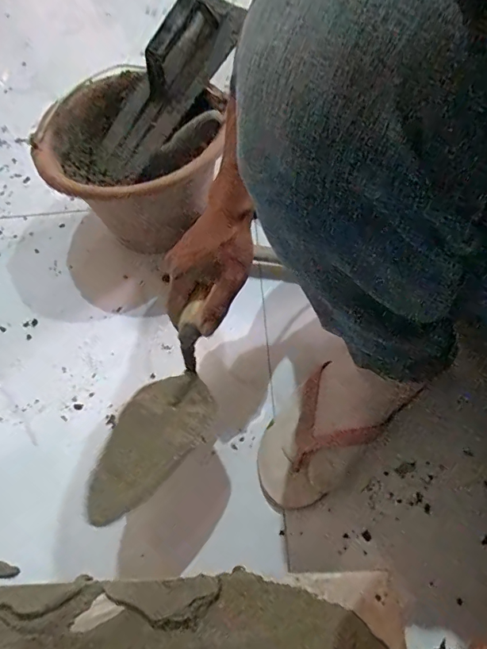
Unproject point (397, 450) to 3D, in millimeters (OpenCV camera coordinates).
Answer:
(168, 137, 481)

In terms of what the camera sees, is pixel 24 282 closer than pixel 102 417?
No

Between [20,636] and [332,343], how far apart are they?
415 mm

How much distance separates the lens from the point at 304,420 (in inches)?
18.83

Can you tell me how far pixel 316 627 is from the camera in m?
0.282

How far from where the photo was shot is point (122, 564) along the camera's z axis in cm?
44.2

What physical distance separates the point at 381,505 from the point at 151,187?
1.407 feet

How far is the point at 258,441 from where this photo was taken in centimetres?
49.9

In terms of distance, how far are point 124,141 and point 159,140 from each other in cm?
4.9

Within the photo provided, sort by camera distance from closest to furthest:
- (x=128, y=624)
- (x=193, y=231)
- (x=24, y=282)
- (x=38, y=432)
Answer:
(x=128, y=624) < (x=193, y=231) < (x=38, y=432) < (x=24, y=282)

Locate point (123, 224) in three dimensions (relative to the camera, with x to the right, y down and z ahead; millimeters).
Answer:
(-177, -146, 650)

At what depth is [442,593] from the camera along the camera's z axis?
1.381 feet

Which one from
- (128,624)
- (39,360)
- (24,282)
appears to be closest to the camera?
(128,624)

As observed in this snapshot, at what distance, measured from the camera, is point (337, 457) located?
46.0cm

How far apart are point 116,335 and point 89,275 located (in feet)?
0.398

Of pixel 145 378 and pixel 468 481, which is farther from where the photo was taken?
pixel 145 378

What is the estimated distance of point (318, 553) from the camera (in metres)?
0.437

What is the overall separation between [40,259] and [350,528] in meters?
0.564

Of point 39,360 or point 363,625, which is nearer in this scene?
point 363,625

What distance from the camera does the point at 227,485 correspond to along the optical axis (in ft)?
1.570

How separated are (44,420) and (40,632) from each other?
0.798 feet

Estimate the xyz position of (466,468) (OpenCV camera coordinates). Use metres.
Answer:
(0.235, 0.152, 0.465)

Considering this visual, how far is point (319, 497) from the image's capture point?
45.8cm
